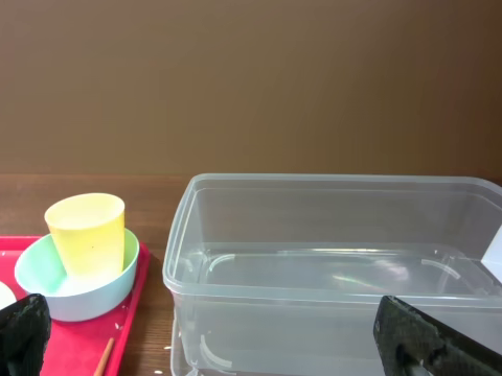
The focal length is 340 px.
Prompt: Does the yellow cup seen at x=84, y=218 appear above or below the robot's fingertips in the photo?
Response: above

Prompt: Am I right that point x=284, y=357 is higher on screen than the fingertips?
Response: no

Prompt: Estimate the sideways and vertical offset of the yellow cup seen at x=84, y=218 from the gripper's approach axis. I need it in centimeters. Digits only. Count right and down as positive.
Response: (-12.9, 9.7)

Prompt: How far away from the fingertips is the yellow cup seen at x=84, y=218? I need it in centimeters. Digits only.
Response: 27.3

